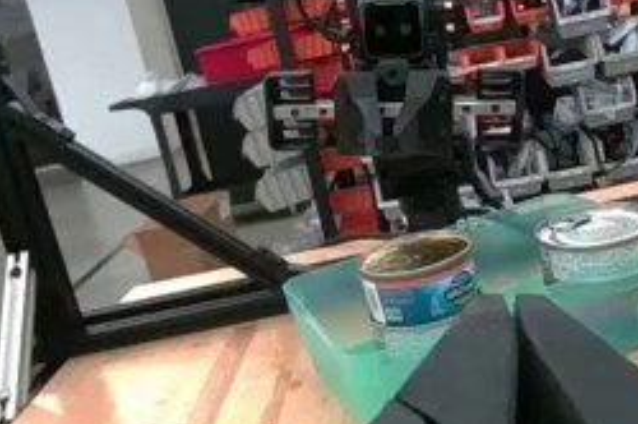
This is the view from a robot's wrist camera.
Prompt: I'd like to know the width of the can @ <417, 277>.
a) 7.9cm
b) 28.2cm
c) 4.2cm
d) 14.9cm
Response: a

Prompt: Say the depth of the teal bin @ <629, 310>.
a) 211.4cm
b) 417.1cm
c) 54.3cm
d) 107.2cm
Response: c

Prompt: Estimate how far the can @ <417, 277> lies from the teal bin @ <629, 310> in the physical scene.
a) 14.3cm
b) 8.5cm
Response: a

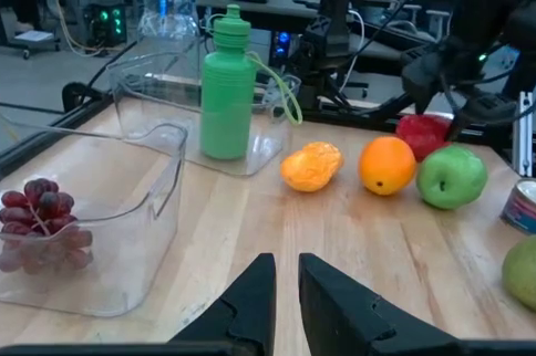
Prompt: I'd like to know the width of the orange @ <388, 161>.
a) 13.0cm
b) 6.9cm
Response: b

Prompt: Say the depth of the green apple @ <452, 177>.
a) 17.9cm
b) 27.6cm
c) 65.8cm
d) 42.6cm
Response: d

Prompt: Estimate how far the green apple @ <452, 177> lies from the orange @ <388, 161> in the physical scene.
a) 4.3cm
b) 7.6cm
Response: b

